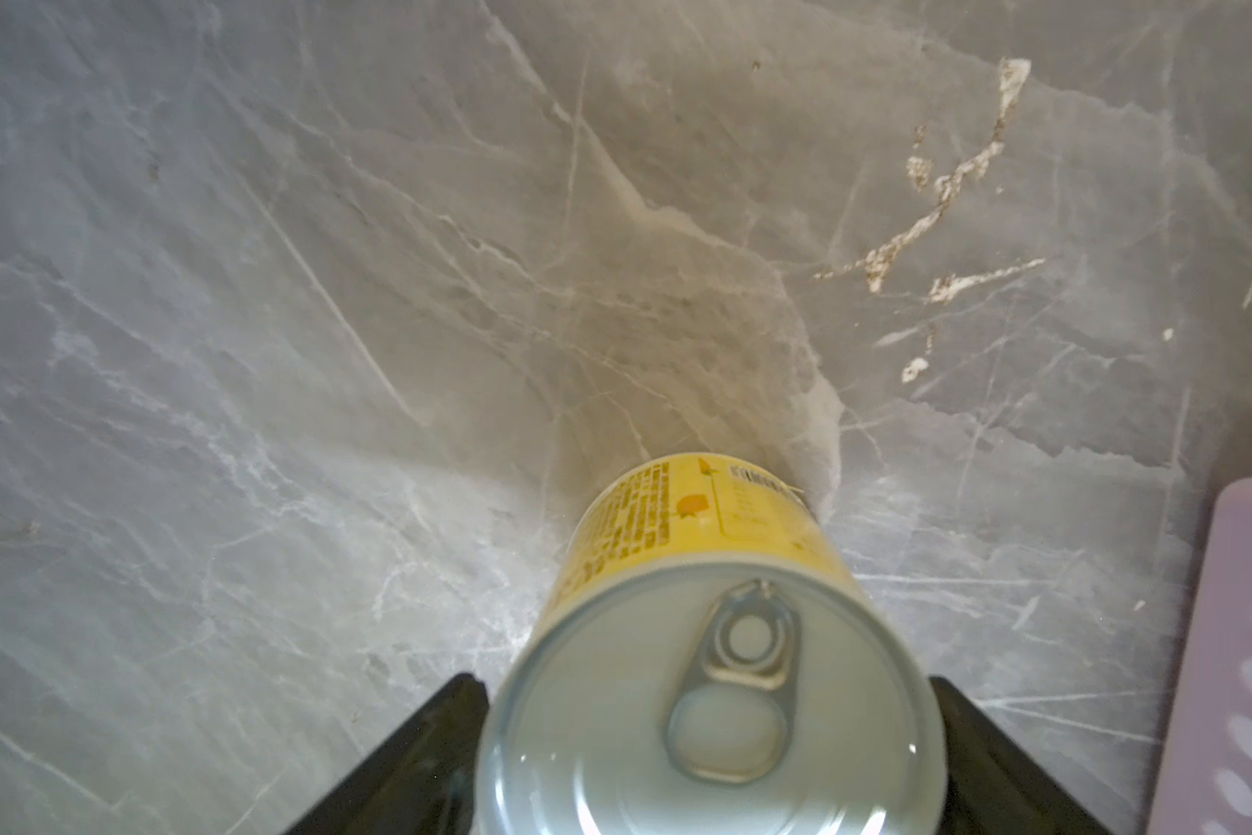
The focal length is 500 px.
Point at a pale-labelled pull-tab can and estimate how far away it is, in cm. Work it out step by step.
Location: (734, 697)
Edges: (720, 782), (746, 584)
Span in the image = sqrt((746 - 720)**2 + (782 - 584)**2) = 200 px
Physical span ~ 3.0 cm
Distance from the camera = focal length * physical span / span in the image = 500 * 3.0 / 200 = 7.5 cm
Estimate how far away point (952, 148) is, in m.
0.124
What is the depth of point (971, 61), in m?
0.121
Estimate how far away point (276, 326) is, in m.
0.126
